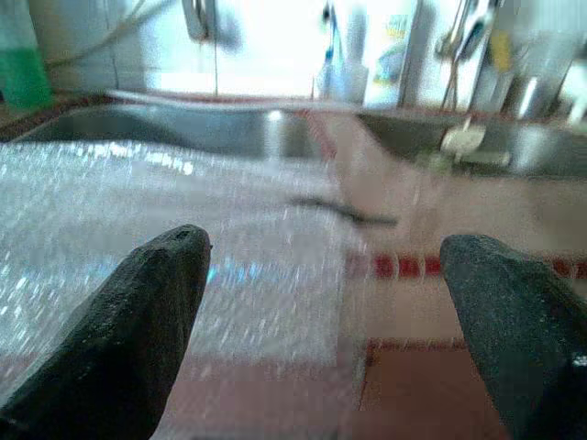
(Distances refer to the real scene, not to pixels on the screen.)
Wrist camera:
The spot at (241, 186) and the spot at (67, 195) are 0.13 metres apart.
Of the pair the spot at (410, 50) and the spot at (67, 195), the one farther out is the spot at (410, 50).
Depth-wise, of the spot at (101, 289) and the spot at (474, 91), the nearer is the spot at (101, 289).
